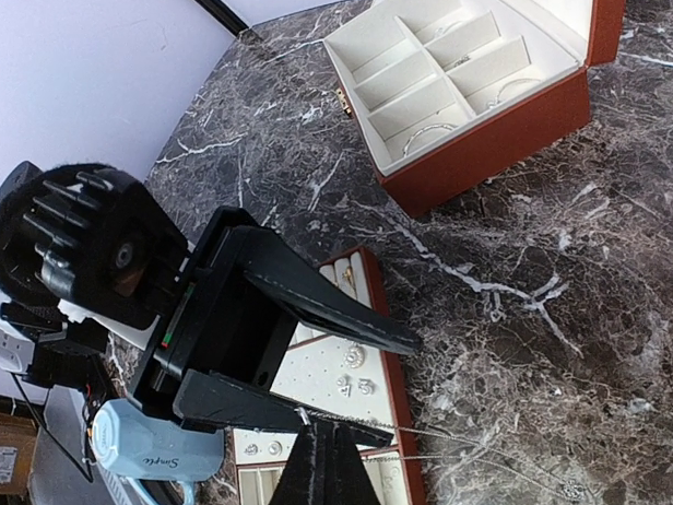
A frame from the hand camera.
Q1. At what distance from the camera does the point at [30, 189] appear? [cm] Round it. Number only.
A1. 7

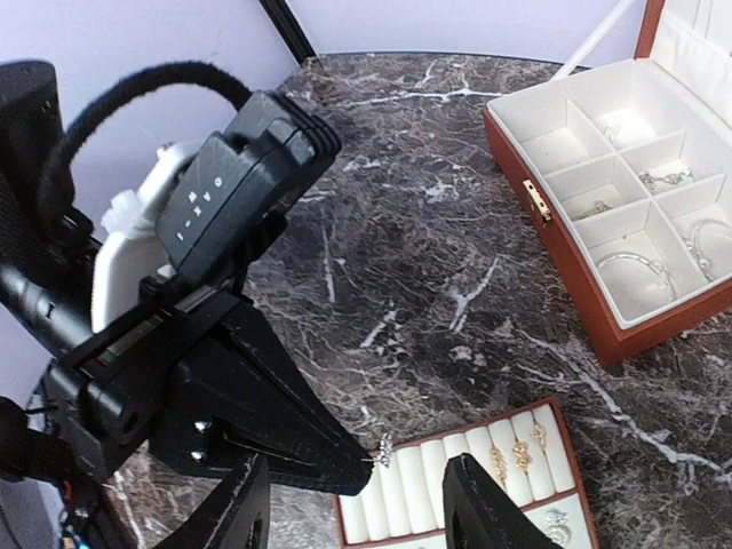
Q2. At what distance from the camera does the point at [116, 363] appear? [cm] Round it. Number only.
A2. 10

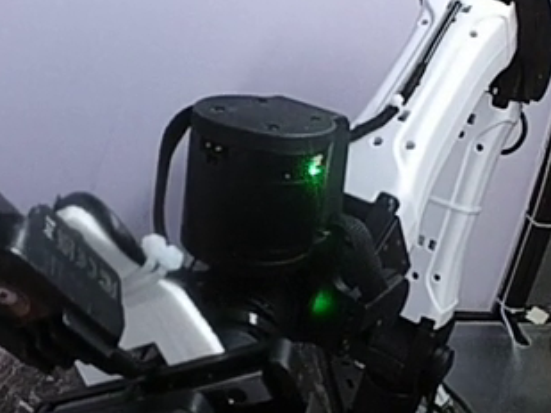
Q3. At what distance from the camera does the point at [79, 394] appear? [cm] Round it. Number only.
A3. 20

